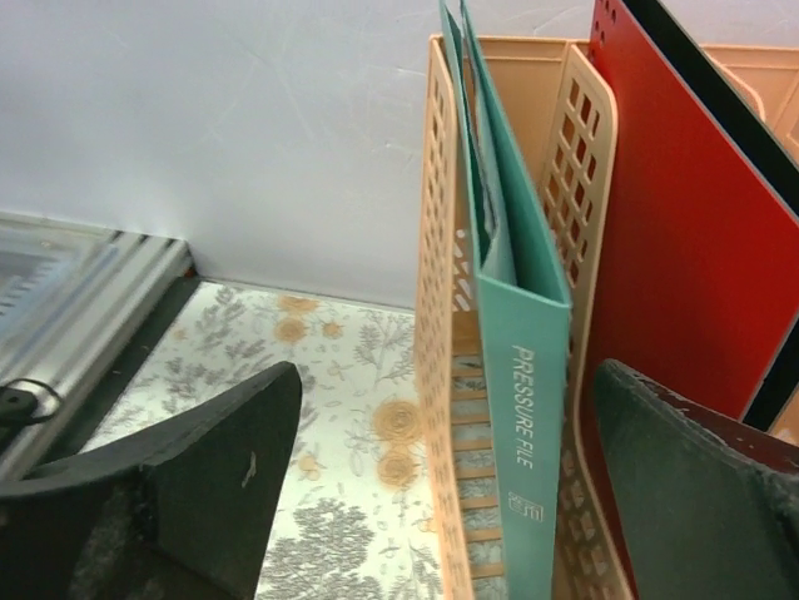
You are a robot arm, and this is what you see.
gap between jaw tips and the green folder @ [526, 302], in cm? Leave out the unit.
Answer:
4.8
